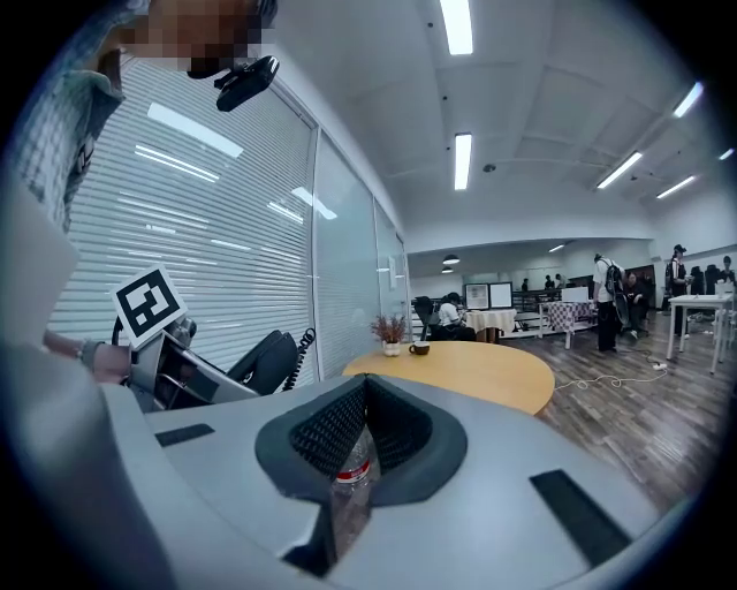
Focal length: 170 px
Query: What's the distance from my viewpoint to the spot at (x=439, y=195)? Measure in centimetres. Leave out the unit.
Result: 358
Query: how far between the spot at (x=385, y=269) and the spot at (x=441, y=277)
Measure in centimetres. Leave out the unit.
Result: 388
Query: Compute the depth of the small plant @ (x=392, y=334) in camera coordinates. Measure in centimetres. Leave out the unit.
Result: 100
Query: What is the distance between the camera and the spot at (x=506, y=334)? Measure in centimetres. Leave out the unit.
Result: 318
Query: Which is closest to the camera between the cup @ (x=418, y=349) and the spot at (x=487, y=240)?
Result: cup @ (x=418, y=349)
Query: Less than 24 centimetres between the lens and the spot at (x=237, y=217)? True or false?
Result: false
